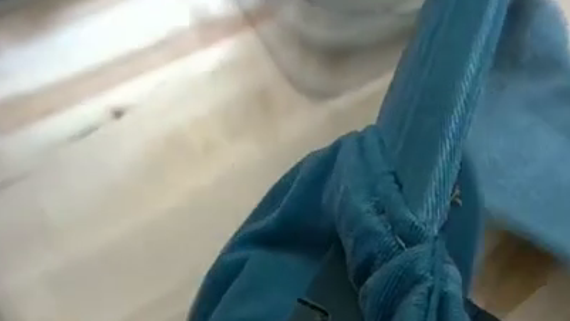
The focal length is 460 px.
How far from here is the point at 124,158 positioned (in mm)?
305

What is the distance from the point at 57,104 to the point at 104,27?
0.207ft

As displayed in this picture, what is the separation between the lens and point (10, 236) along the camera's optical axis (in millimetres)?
283

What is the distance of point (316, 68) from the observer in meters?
0.338

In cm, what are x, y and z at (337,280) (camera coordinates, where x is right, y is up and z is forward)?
(1.0, -2.2, 8.3)

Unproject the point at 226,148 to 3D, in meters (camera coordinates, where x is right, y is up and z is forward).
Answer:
(-0.037, 0.007, 0.312)

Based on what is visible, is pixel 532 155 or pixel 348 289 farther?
pixel 532 155

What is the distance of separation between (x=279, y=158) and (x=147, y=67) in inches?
4.27

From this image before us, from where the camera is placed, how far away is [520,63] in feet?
1.020

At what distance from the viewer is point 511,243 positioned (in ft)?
0.980

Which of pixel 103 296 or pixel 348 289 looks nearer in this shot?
pixel 348 289

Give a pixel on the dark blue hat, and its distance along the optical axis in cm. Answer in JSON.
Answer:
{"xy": [408, 269], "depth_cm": 8.3}

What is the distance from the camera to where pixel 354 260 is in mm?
91

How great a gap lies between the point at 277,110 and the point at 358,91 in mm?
61

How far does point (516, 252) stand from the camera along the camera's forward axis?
296 mm

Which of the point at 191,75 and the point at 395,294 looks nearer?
the point at 395,294

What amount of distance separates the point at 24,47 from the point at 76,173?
95 mm

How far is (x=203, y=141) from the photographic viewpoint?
31.3cm
